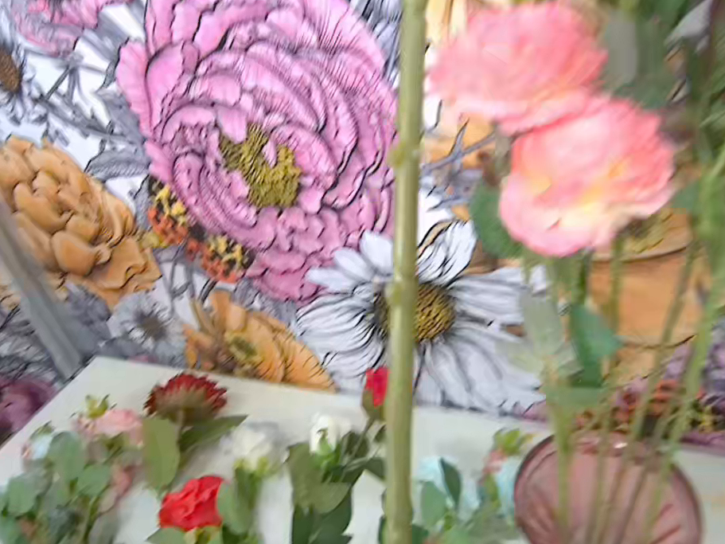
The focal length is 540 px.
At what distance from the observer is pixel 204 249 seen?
717 mm

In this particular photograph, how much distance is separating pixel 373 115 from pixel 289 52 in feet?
0.321

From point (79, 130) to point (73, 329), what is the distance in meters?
0.374

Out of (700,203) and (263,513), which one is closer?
(700,203)

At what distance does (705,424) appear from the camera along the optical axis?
55.1cm

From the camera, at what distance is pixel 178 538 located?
0.553m

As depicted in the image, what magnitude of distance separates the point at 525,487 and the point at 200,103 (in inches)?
19.21

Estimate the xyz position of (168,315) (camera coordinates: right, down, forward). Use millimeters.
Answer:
(-292, 64, 827)

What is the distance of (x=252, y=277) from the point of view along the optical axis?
2.325ft

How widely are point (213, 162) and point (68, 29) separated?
198 millimetres

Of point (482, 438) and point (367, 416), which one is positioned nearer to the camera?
point (482, 438)

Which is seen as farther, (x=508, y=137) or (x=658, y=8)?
(x=658, y=8)

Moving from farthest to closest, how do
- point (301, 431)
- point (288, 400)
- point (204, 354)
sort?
point (204, 354) → point (288, 400) → point (301, 431)

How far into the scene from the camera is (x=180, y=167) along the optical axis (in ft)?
2.153

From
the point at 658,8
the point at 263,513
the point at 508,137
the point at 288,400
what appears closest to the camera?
the point at 508,137

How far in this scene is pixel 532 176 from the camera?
23.7 cm

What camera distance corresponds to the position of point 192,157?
2.099 feet

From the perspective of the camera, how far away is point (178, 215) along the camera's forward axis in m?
0.701

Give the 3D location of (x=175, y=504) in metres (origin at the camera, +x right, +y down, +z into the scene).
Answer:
(-0.197, 0.232, 0.573)

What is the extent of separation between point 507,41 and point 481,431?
49.7cm

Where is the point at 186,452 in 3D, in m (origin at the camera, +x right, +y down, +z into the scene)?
(-0.219, 0.212, 0.678)

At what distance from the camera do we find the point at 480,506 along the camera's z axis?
50.3 cm

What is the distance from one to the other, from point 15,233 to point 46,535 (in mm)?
447
